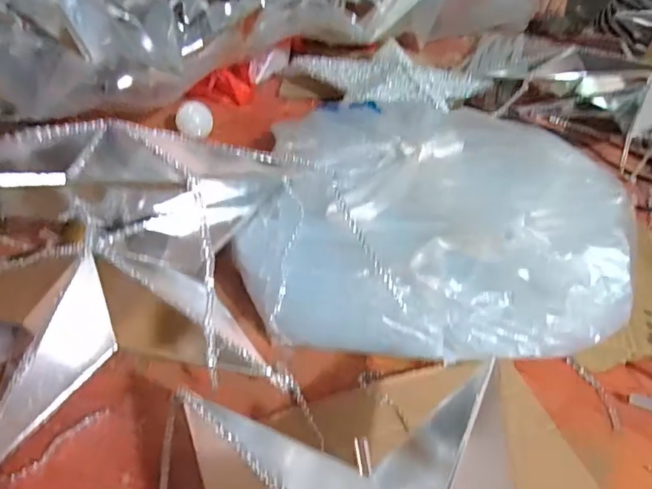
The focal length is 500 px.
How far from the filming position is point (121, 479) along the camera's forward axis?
28.7 centimetres

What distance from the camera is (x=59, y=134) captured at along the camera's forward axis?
1.036 feet

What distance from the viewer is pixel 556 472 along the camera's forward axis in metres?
0.30

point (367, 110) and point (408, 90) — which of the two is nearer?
point (367, 110)

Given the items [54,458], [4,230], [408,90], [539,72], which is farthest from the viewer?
[539,72]

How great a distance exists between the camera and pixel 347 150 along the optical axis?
1.318ft

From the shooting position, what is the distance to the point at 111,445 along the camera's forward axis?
30.1cm

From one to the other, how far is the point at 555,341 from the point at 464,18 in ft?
2.59

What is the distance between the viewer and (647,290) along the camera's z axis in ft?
1.43

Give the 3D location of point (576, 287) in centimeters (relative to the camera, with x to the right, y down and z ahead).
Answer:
(16.5, 2.8, 32.4)

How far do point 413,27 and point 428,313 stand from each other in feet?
1.99

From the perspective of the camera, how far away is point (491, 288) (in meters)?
0.33

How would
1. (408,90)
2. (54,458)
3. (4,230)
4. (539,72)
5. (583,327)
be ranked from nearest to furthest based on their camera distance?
(54,458), (583,327), (4,230), (408,90), (539,72)

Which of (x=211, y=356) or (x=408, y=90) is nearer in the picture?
(x=211, y=356)

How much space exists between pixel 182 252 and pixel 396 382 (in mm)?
172

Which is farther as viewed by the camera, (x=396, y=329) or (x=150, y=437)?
(x=396, y=329)

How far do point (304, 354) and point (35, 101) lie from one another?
0.36m

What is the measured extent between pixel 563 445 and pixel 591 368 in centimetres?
7.4

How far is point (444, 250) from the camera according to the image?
1.133 ft

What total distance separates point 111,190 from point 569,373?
0.34 m

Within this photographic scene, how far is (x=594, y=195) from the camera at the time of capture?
0.38m

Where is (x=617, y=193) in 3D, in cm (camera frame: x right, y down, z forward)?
(22.5, -3.9, 37.9)

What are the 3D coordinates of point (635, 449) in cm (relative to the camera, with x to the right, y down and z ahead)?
(20.2, 13.4, 32.1)
